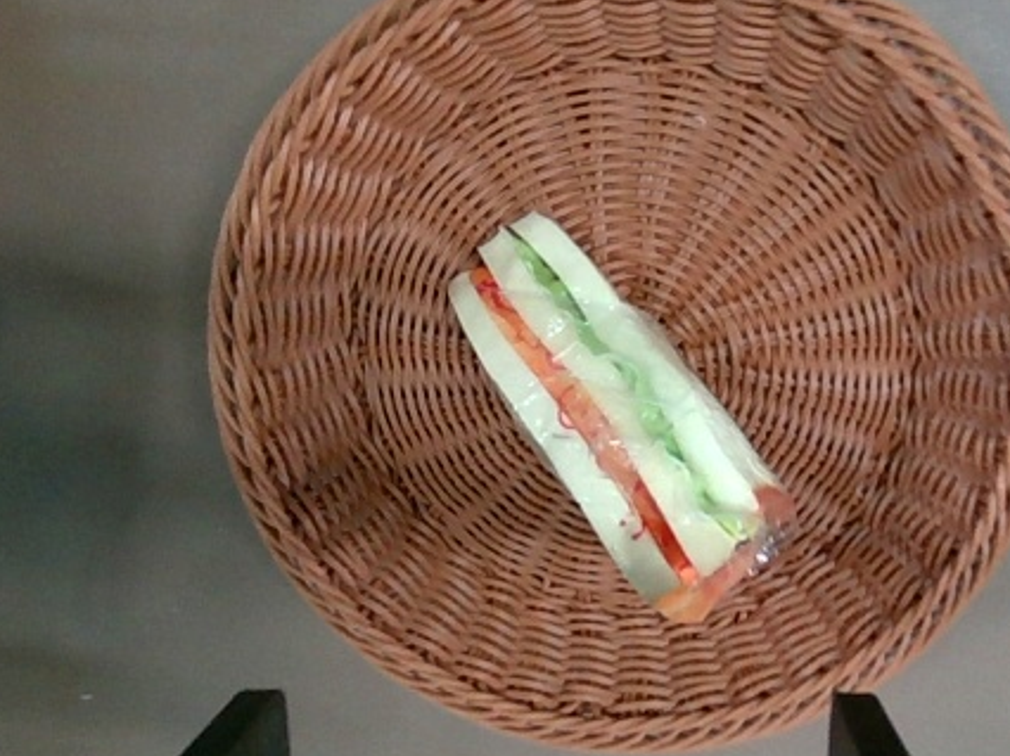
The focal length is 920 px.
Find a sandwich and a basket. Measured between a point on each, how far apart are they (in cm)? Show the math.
Sandwich: pixel (617, 408), depth ≈ 27.8 cm
Basket: pixel (892, 186), depth ≈ 32.7 cm
Difference in the image plane ≈ 12.5 cm
Depth difference = 32.7 - 27.8 = 4.9 cm
Distance = √(difference in the image plane² + depth difference²) = √(12.5² + 4.9²) = 13.4 cm
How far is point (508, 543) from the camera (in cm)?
37.8
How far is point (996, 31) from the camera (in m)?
0.331
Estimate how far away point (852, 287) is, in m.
0.344
